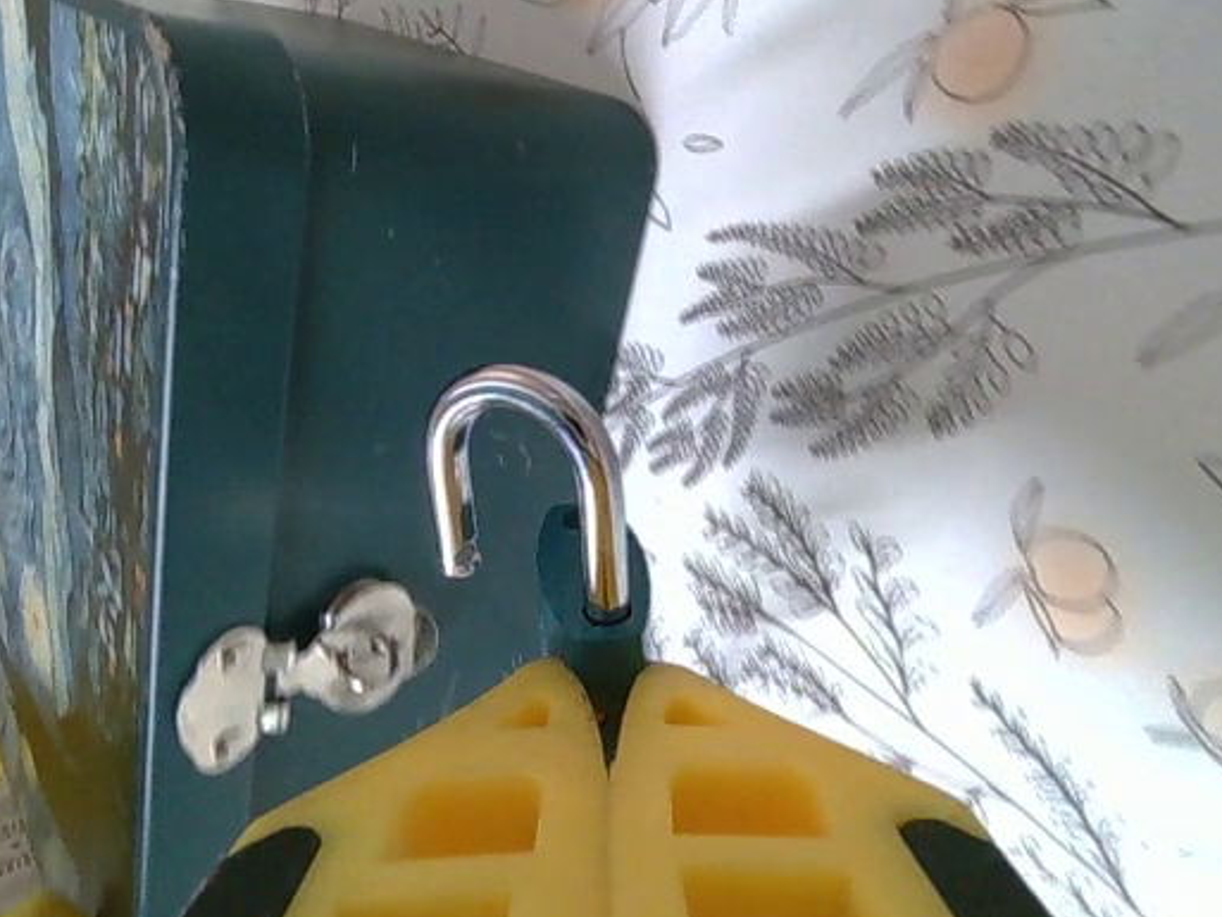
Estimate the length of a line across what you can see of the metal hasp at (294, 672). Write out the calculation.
True span ≈ 3.9 cm
Edge pixels: (177, 721), (430, 617)
Apparent span = sqrt((430 - 177)^2 + (721 - 617)^2) = 274 px
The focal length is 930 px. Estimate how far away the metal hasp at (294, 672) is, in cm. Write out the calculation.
Distance from the camera = focal length * true span / apparent span = 930 * 3.9 / 274 = 13.2 cm
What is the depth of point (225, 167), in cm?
9.8
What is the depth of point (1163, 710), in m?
0.099
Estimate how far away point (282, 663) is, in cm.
12.9
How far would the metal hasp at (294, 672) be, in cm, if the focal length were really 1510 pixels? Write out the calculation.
Distance from the camera = focal length * true span / apparent span = 1510 * 3.9 / 274 = 21.5 cm
